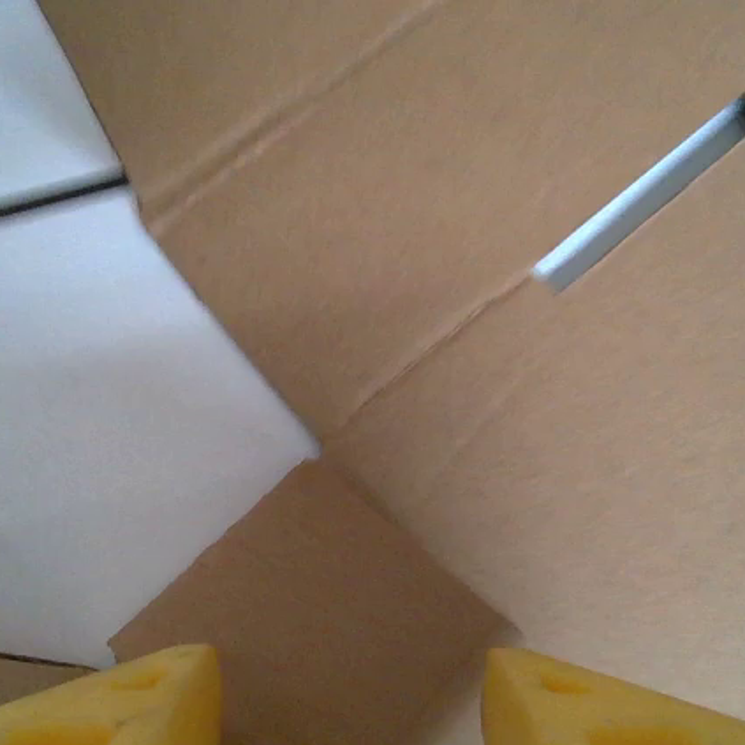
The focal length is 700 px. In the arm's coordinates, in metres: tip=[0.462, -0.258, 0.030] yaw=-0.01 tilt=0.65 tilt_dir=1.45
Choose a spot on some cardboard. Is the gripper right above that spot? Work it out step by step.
Cardboard: at (337, 626)
Spot straight below the gripper: (348, 675)
Gap right in the image ~ -0.002 m
Gap up in the image ~ 0.006 m
Image right, in the arm's axes = (cos(yaw), sin(yaw)) = (cos(-0.01), sin(-0.01)) = (1.000, -0.010)
Image up, in the arm's axes = (-sin(yaw), cos(yaw)) = (0.010, 1.000)
Move = gap right * image right + gap up * image up = -0.002 * (1.000, -0.010) + 0.006 * (0.010, 1.000) = (-0.002, 0.006) m
New position = tip + move = (0.462, -0.258) + (-0.002, 0.006) = (0.460, -0.252) m
Length of the move = sqrt((-0.002)**2 + 0.006**2) = 0.006 m
Lined up (within 0.02 m)? 0.006 < 0.02, so yes
